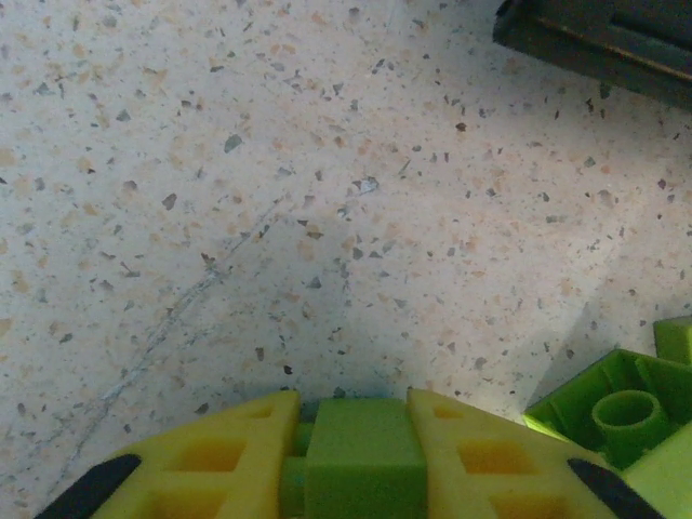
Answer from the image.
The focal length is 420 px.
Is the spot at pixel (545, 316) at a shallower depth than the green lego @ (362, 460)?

nope

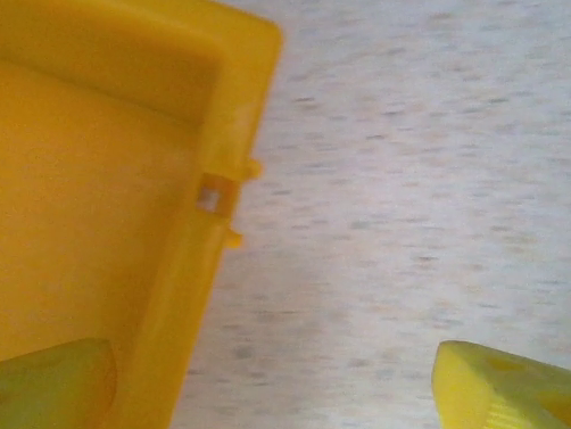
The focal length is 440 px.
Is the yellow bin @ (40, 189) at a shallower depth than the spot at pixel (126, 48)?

nope

